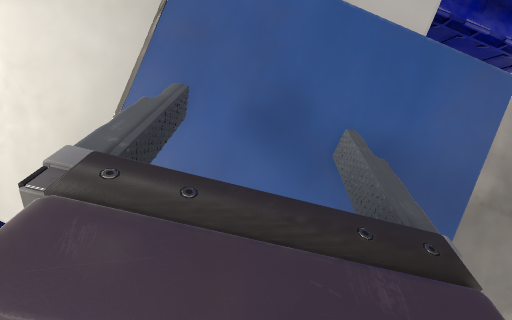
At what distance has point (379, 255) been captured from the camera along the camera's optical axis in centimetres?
6.8

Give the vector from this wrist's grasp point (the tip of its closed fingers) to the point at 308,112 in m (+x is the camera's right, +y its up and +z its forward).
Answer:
(0.040, 0.016, 0.044)

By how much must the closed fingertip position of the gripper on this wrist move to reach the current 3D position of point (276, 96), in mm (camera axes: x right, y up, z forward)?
(12, 29, 43)

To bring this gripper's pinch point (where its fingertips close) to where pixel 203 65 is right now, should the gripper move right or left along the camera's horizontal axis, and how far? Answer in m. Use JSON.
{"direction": "left", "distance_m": 0.052}

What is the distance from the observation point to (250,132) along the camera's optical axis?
22.6cm

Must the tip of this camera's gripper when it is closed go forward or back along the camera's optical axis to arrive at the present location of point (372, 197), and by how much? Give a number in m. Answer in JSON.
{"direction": "back", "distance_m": 0.055}

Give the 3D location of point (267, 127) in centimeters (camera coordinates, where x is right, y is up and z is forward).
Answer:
(1.0, 2.8, 22.7)

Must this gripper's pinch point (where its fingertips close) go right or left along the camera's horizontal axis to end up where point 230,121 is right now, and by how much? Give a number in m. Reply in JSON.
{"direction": "left", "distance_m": 0.029}

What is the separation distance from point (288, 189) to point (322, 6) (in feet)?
0.536

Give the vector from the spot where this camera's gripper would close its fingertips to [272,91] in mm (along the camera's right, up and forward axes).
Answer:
(8, 34, 43)

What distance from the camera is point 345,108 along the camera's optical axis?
22.8 cm

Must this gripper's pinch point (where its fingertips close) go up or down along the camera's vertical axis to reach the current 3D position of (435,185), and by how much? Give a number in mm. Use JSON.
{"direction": "down", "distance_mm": 49}

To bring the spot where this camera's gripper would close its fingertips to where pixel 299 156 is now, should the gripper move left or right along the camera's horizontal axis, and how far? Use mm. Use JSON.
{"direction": "right", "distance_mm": 32}

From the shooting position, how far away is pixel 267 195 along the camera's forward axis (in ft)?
0.251

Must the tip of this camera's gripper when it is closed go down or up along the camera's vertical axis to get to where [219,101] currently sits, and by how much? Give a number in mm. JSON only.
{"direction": "up", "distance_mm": 25}

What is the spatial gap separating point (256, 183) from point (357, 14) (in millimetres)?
173

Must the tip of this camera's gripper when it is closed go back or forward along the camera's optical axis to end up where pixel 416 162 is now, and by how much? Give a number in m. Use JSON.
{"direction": "forward", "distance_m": 0.046}

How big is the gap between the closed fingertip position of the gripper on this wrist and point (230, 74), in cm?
7.0

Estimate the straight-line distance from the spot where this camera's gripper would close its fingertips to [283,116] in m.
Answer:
0.048

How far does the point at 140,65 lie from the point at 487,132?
0.312 metres
